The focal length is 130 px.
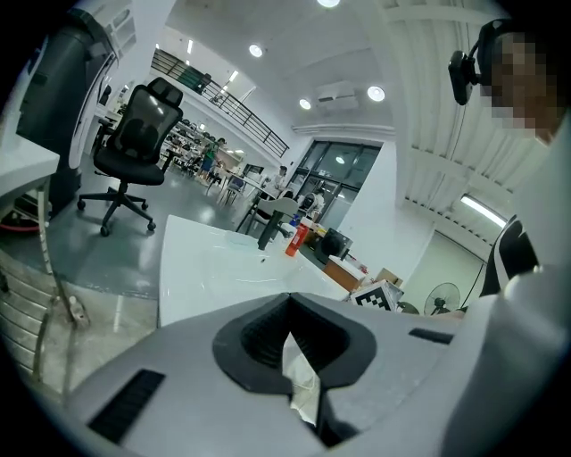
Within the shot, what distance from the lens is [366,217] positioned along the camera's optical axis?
3.610 metres

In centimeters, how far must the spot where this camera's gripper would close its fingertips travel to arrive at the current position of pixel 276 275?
47.9

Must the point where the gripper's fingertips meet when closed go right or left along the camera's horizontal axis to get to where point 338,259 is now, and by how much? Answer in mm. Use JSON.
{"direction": "right", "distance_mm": 632}

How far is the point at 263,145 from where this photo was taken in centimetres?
587.8

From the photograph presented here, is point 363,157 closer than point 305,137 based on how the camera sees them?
Yes

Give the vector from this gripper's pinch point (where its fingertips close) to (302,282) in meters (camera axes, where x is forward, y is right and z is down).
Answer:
(0.456, 0.056, 0.195)

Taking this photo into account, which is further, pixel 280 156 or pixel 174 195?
pixel 280 156

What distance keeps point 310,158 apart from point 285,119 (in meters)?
2.513

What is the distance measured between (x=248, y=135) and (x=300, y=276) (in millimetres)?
6560

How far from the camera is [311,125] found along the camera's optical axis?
5507mm

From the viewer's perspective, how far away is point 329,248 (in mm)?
3215

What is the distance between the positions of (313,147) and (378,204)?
4.498m

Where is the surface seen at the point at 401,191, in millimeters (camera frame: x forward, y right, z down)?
(2494, 2599, -796)

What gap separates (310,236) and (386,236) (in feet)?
7.186

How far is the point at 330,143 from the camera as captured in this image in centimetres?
559.2

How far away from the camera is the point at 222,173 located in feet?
12.658

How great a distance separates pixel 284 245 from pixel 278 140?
7.193 m

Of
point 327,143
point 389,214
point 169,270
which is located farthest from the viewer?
point 327,143

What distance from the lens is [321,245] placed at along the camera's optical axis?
11.052ft

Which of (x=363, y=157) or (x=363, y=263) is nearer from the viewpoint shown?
(x=363, y=263)

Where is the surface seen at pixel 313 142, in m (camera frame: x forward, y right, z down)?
(6.118, 1.327, -4.253)

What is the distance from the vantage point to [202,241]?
36.1 centimetres

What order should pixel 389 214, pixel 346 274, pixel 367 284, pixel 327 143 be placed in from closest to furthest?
pixel 346 274, pixel 367 284, pixel 389 214, pixel 327 143

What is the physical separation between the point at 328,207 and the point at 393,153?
2.954 m

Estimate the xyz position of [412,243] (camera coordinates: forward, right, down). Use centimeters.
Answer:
(267.3, 317.4, 43.4)

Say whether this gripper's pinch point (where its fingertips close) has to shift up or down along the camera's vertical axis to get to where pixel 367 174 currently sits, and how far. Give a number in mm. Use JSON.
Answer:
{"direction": "up", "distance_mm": 1894}

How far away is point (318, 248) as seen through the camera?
341.8 cm
